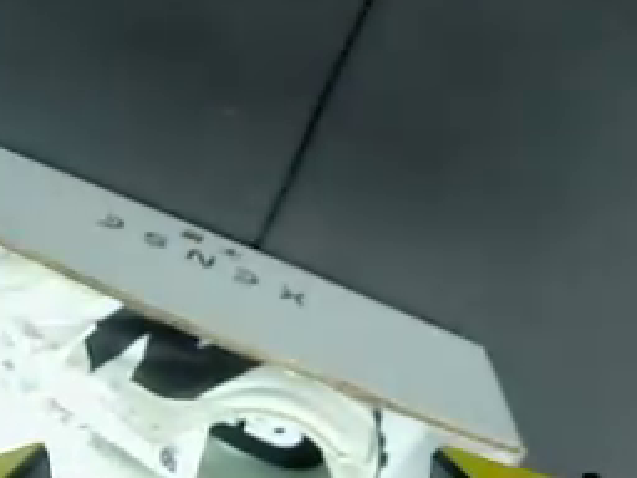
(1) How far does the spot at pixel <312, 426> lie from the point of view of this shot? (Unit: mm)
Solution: approx. 256 millimetres
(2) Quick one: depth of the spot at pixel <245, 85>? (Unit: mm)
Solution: approx. 287 millimetres
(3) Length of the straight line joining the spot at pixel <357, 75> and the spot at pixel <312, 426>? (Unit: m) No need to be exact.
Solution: approx. 0.19 metres
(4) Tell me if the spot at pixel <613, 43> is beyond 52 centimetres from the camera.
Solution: nope
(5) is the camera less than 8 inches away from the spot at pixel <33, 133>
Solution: nope
